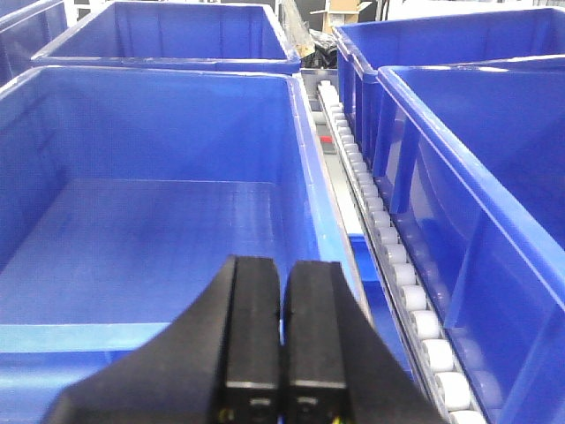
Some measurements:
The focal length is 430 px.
- Which has more distance from the camera: the spot at 561,183 or the spot at 294,97? Reply in plain English.
- the spot at 561,183
- What distance is the spot at 184,132 from the camera at? Reply in plain English.
- About 58.2 cm.
- For this image, determine the depth of the spot at 180,350. Reply in plain English.
- It's roughly 7.9 cm from the lens.
- What distance is there between the spot at 409,234 and the spot at 184,132? Reply in plain English.
- Approximately 31.6 cm.
